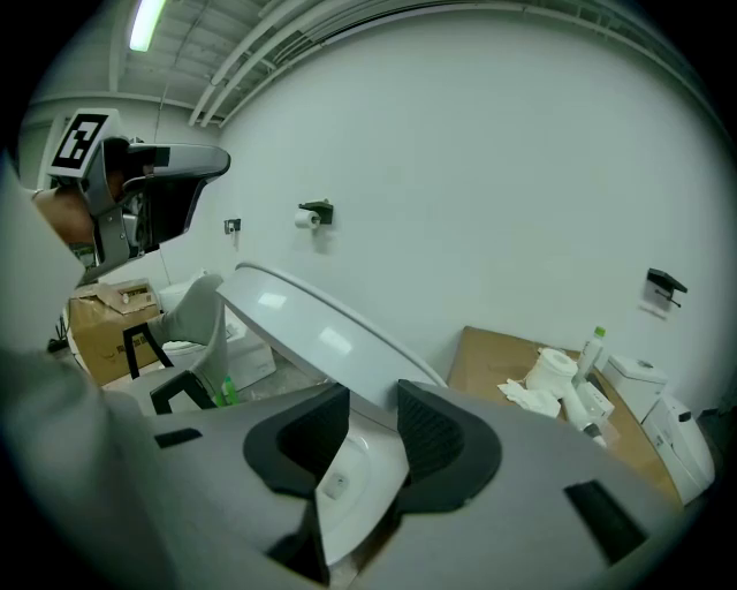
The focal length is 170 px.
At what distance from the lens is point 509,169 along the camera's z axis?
1.473 feet

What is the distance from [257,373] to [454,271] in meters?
1.31

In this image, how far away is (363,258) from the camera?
81.2 centimetres

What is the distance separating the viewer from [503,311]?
0.57 m

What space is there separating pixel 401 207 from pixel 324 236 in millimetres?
440

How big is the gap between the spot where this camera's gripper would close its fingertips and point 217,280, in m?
0.65

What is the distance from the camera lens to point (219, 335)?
1.291ft

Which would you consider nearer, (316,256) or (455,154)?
(455,154)

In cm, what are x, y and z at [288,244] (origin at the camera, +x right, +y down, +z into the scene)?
(-52.8, -33.3, 103.7)

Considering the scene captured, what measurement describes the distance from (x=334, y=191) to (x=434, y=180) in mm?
496

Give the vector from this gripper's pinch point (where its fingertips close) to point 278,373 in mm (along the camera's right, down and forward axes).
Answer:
(-657, 509, 998)

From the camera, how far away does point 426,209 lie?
0.63 meters

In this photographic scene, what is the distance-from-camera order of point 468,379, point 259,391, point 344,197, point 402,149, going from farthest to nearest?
point 259,391
point 344,197
point 402,149
point 468,379

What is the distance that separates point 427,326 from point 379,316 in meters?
0.23

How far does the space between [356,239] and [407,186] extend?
33.1 centimetres

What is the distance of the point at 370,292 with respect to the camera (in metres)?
0.83

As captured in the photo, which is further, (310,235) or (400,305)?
(310,235)

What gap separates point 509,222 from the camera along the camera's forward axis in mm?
502

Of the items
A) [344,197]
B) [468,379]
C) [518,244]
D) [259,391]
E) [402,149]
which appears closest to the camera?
[468,379]

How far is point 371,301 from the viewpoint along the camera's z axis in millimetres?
840

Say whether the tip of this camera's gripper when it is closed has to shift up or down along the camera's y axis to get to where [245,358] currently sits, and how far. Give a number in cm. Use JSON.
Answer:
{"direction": "down", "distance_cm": 34.6}

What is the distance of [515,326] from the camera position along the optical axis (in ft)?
1.84

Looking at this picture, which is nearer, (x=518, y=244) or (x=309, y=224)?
(x=518, y=244)

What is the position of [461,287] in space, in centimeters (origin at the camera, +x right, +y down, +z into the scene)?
(35.9, -3.4, 63.6)

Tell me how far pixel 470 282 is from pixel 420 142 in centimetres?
62.0

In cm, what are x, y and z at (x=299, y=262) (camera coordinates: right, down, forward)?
(-43.4, -21.1, 101.8)

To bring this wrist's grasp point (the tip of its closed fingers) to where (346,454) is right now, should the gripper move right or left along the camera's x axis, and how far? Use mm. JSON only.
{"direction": "left", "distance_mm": 47}
